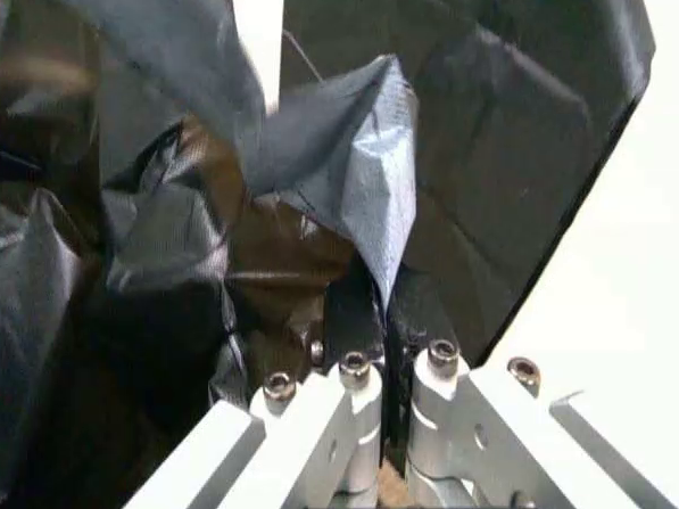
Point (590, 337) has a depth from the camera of 31.8 cm.
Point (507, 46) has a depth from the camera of 27.6 cm.
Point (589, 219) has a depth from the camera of 29.8 cm.
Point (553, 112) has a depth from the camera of 26.6 cm.
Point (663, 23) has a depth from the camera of 24.2 cm.
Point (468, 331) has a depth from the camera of 35.7 cm.
